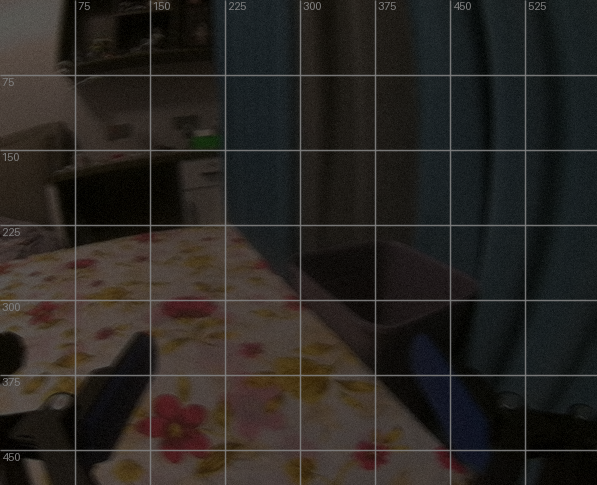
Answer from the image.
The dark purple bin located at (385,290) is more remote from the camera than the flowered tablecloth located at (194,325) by eight inches.
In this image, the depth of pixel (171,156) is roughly fifty-six inches.
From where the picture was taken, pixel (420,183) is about twenty-one inches away.
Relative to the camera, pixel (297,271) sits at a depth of eighteen inches.
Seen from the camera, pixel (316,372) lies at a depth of twelve inches.
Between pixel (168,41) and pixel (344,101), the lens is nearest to pixel (344,101).
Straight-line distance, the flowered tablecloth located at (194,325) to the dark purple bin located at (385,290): fifteen inches.
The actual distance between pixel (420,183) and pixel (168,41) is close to seventy inches.
